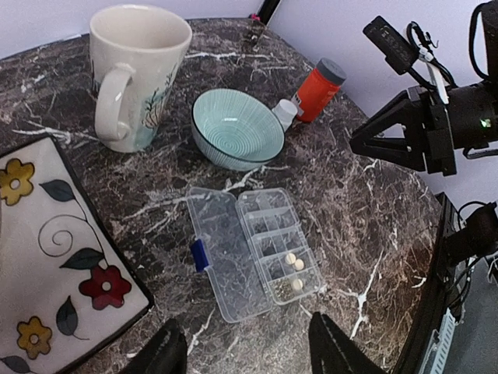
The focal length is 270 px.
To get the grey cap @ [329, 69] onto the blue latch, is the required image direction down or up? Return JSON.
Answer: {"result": "down"}
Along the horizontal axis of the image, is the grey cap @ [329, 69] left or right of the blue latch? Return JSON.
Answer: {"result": "right"}
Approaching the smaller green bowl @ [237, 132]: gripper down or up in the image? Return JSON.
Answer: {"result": "up"}
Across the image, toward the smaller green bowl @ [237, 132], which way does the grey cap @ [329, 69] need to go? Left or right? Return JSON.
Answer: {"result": "left"}
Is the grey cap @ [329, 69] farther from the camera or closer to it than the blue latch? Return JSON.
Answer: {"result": "farther"}
